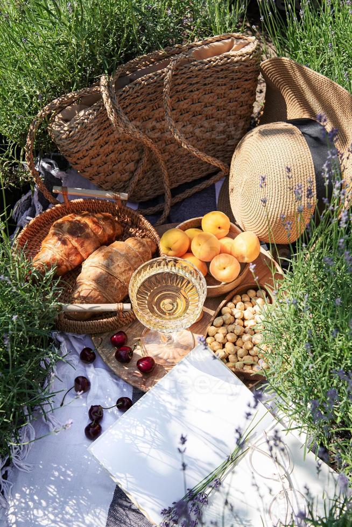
### How much is the width of the crystal wine glass in centimeters? Just the number.
10.5

### How much is the width of the wicker basket tray in centimeters? Just the number.
21.1

### how long is the ripe apricot pile
Answer in centimeters. Just the number.
14.9

### How far is the wooden bowl of hazelnuts at [241, 330] from where the picture was taken in centimeters? Just the number.
107.3

